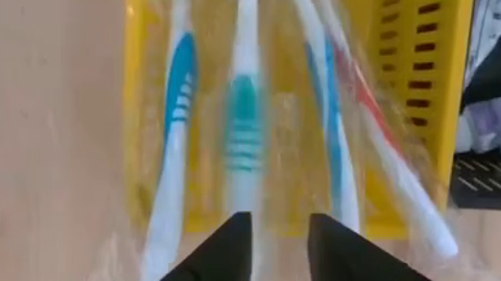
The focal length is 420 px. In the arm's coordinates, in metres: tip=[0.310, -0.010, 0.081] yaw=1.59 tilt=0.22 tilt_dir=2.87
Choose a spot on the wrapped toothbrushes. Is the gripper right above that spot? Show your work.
Wrapped toothbrushes: pixel (244, 115)
Where the gripper would land: (273, 196)
Gap right in the picture ~ -0.010 m
Gap up in the picture ~ 0.027 m
Picture right, in the arm's axes = (cos(yaw), sin(yaw)) = (cos(1.59), sin(1.59)) = (-0.019, 1.000)
Picture up, in the arm's axes = (-sin(yaw), cos(yaw)) = (-1.000, -0.019)
Move = gap right * picture right + gap up * picture up = -0.010 * (-0.019, 1.000) + 0.027 * (-1.000, -0.019) = (-0.027, -0.011) m
Goal = tip + move = (0.310, -0.010) + (-0.027, -0.011) = (0.283, -0.021) m
Distance to move = sqrt((-0.027)**2 + (-0.011)**2) = 0.029 m
Lined up (within 0.02 m)? 0.029 >= 0.02, so no
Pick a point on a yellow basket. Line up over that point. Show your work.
Yellow basket: pixel (442, 38)
Where the gripper would land: (273, 196)
Gap right in the picture ~ 0.060 m
Gap up in the picture ~ 0.054 m
Picture right, in the arm's axes = (cos(yaw), sin(yaw)) = (cos(1.59), sin(1.59)) = (-0.019, 1.000)
Picture up, in the arm's axes = (-sin(yaw), cos(yaw)) = (-1.000, -0.019)
Move = gap right * picture right + gap up * picture up = 0.060 * (-0.019, 1.000) + 0.054 * (-1.000, -0.019) = (-0.055, 0.059) m
Goal = tip + move = (0.310, -0.010) + (-0.055, 0.059) = (0.255, 0.049) m
Distance to move = sqrt((-0.055)**2 + 0.059**2) = 0.081 m
Lined up to begin with (within 0.02 m)? 0.081 >= 0.02, so no
